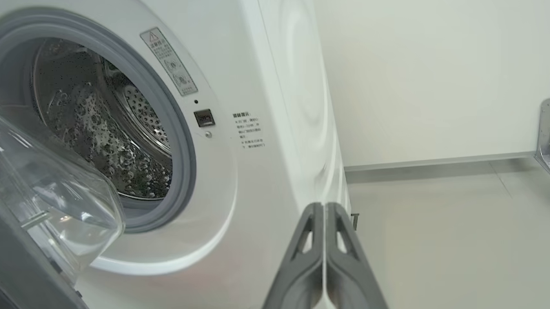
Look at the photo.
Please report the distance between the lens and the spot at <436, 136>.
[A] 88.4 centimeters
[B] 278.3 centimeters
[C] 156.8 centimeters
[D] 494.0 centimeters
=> [A] 88.4 centimeters
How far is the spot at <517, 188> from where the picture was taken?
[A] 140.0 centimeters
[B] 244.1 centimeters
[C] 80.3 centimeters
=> [C] 80.3 centimeters
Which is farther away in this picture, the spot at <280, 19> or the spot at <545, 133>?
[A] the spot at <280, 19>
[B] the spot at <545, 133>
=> [B] the spot at <545, 133>
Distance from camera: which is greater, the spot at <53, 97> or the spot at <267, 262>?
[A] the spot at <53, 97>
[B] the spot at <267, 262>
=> [A] the spot at <53, 97>
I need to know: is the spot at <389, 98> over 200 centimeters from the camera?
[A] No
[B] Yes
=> [A] No
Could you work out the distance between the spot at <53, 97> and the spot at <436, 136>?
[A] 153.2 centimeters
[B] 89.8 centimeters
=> [B] 89.8 centimeters
